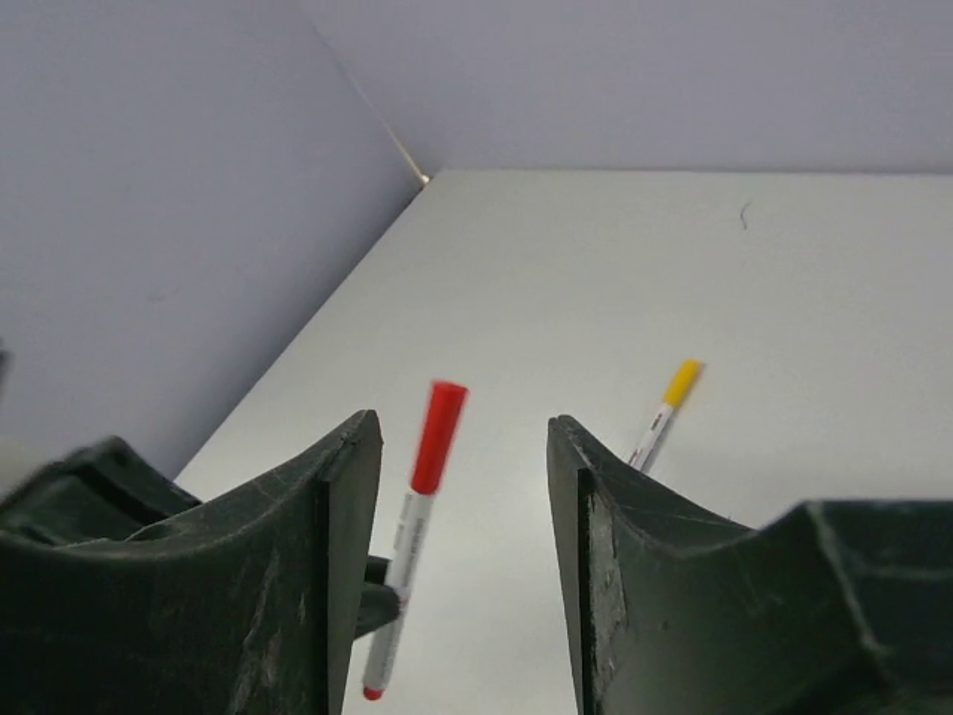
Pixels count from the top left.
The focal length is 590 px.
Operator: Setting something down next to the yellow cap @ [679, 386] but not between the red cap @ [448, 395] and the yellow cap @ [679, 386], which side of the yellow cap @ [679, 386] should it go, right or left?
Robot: right
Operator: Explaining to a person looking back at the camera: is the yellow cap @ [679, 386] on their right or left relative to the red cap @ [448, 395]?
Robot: left
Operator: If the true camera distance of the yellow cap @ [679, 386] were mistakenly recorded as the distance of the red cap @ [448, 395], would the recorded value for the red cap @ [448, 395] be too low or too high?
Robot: too high
